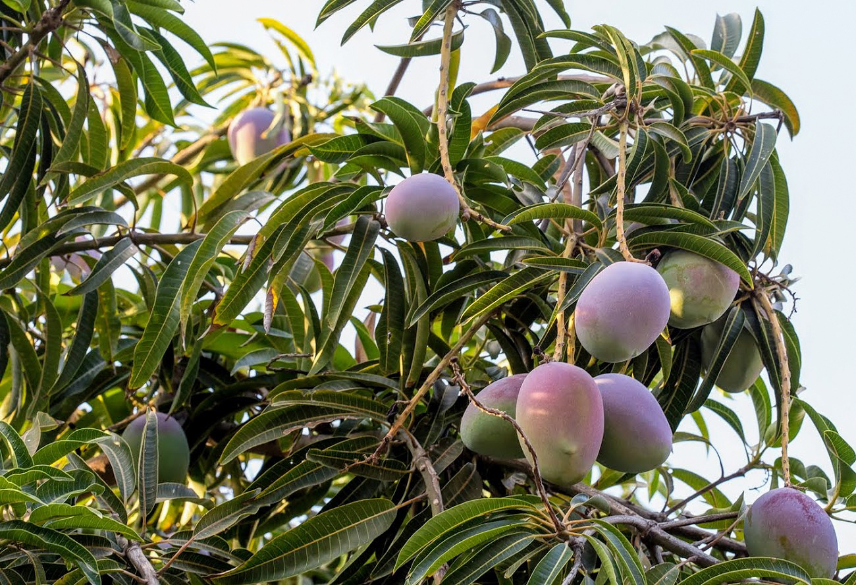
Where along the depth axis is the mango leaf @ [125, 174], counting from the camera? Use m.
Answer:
1.70 m
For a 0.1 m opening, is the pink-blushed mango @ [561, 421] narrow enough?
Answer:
Yes
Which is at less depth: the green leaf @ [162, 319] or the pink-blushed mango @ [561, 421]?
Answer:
The pink-blushed mango
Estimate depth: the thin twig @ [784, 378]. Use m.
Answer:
1.38 m
